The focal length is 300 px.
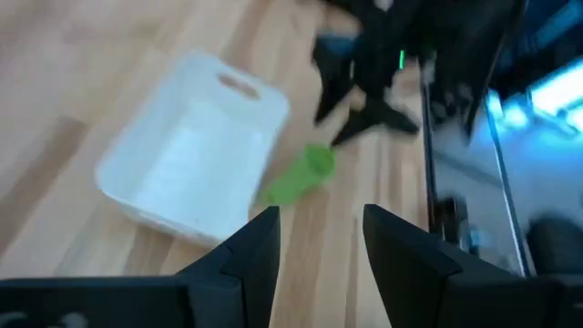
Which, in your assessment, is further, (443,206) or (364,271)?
(443,206)

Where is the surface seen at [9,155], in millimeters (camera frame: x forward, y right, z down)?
(287, -279, -12)

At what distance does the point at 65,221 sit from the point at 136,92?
0.570 feet

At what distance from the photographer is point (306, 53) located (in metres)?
0.564

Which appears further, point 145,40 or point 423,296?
point 145,40

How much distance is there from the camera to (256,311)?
0.070 m

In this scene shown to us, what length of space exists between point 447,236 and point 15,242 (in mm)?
527

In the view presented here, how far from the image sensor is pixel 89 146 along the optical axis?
322 millimetres

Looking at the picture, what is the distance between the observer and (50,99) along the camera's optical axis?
1.072 ft

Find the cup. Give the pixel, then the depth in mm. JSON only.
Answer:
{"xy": [299, 177], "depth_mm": 399}

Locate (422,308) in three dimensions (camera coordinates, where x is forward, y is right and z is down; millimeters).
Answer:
(67, 29, 32)

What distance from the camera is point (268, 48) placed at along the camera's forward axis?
520 millimetres

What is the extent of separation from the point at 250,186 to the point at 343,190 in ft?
0.488

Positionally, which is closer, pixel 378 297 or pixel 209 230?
pixel 209 230

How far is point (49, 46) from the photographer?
35.2 cm

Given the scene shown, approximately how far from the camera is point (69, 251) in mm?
270

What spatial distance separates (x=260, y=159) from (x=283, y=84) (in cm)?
16.0

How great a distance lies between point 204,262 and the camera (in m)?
0.065
